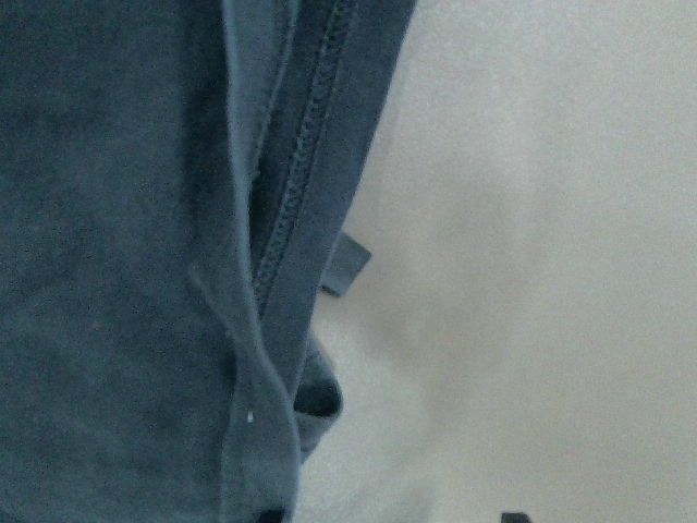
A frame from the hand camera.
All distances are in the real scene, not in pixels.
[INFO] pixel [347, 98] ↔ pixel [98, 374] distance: 10 cm
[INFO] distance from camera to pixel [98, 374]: 14 cm
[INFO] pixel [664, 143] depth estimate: 16 cm
